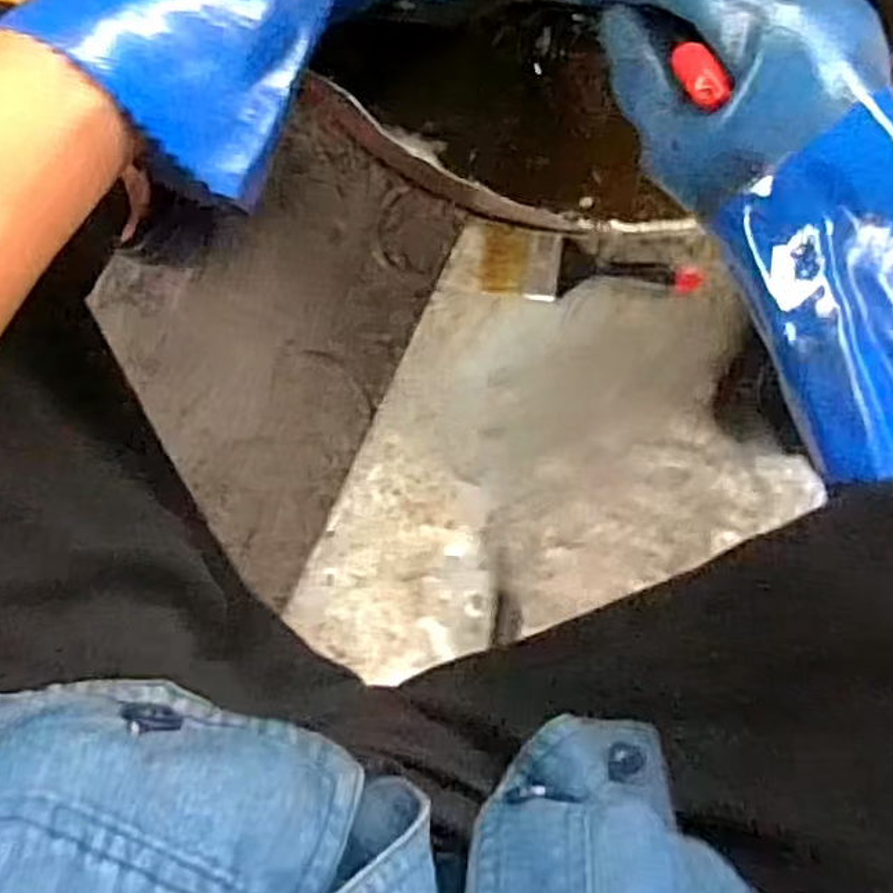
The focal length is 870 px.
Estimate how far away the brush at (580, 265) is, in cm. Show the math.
Edge pixels: (479, 255), (703, 285)
True span parallel to the image plane ≈ 20.8 cm
Span in the image = √((703 - 479)² + (285 - 255)²) = 226 px
Distance from the camera = focal length · true span / span in the image = 870 · 20.8 / 226 = 80.1 cm
